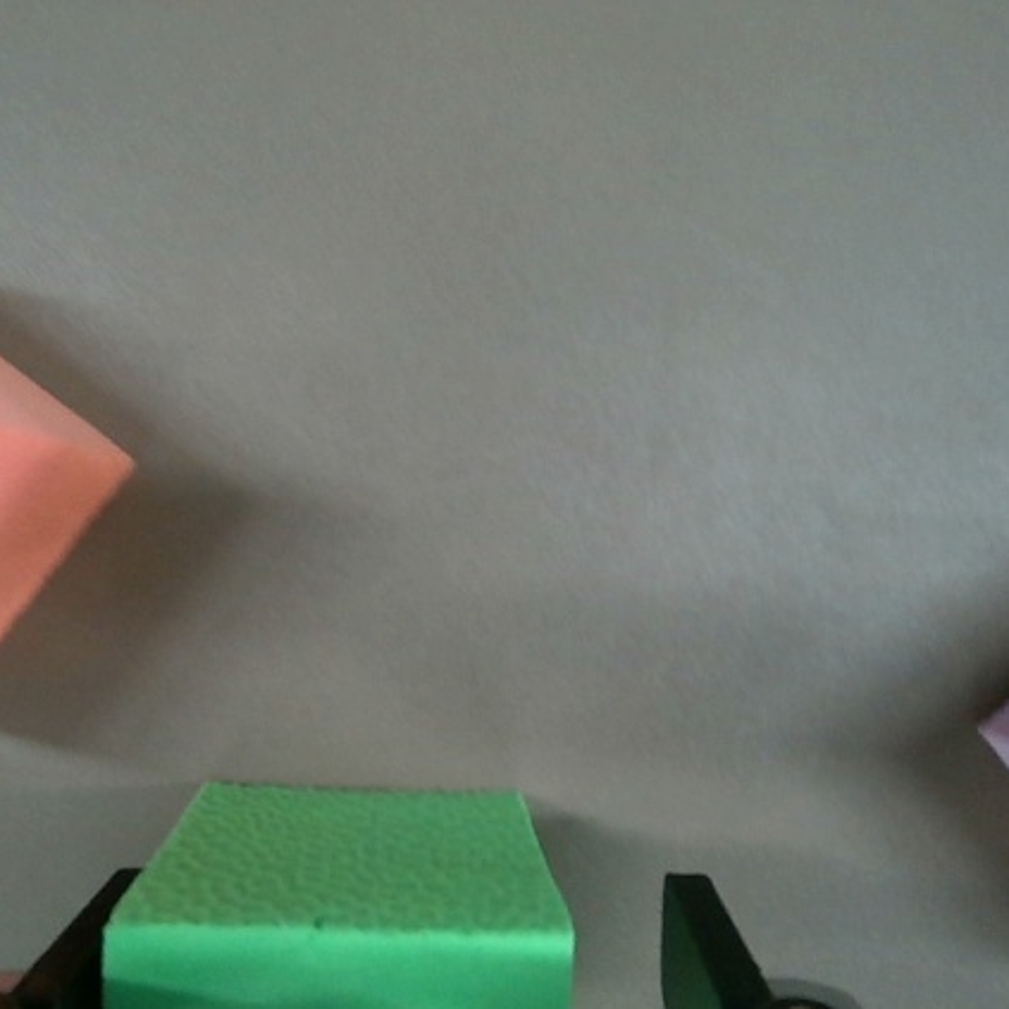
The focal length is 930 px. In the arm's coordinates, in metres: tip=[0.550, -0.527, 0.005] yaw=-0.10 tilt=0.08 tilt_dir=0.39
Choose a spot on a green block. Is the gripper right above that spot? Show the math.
Green block: pixel (339, 983)
Where the gripper would land: (412, 932)
Offset right in the image ≈ -0.008 m
Offset up in the image ≈ 0.014 m (measured in the arm's xy plane; from this camera angle, the point appears below the landing spot)
Image right, in the arm's axes = (cos(yaw), sin(yaw)) = (cos(-0.10), sin(-0.10)) = (0.995, -0.100)
Image up, in the arm's axes = (-sin(yaw), cos(yaw)) = (0.100, 0.995)
Move = offset right × image right + offset up × image up = -0.008 × (0.995, -0.100) + 0.014 × (0.100, 0.995) = (-0.007, 0.015) m
New position = tip + move = (0.550, -0.527) + (-0.007, 0.015) = (0.543, -0.512) m
Length of the move = √((-0.007)² + 0.015²) = 0.017 m
Lined up (within 0.02 m)? 0.017 < 0.02, so yes
